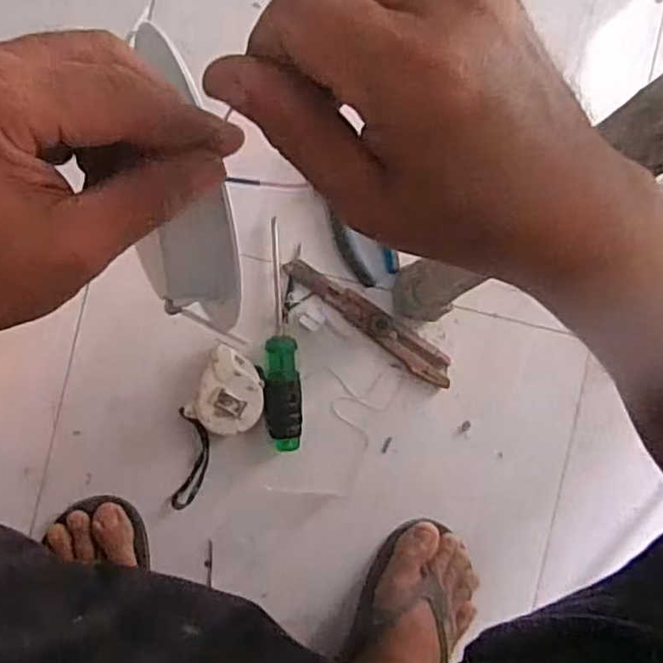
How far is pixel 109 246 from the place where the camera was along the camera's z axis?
0.21m

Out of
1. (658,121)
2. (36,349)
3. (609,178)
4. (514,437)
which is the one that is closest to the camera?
(609,178)

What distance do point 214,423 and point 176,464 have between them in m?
0.06

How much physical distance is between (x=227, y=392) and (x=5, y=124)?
43.7 cm

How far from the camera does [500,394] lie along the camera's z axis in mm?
687

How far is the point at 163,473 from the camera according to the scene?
0.63 meters

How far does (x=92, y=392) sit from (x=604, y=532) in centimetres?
52.2

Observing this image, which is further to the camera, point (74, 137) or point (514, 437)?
point (514, 437)

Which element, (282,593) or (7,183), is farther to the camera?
(282,593)

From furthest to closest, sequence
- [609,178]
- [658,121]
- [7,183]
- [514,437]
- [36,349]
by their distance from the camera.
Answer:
1. [514,437]
2. [36,349]
3. [658,121]
4. [609,178]
5. [7,183]

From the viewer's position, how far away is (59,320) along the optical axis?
608 millimetres

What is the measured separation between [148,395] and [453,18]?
1.705 ft

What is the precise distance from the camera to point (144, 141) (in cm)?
21.5

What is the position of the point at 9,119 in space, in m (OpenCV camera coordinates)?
(-0.090, -0.059, 0.184)

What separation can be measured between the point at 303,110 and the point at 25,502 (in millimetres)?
526

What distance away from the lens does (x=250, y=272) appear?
2.104 ft

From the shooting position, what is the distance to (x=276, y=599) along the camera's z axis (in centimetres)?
64.2

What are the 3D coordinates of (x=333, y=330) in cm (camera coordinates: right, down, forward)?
(0.0, 0.0, 65.6)

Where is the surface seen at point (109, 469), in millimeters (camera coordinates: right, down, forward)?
(-209, 130, 622)

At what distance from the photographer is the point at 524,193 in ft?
0.66

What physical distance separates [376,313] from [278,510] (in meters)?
0.21

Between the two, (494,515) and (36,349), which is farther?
(494,515)

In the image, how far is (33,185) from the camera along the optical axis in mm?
193
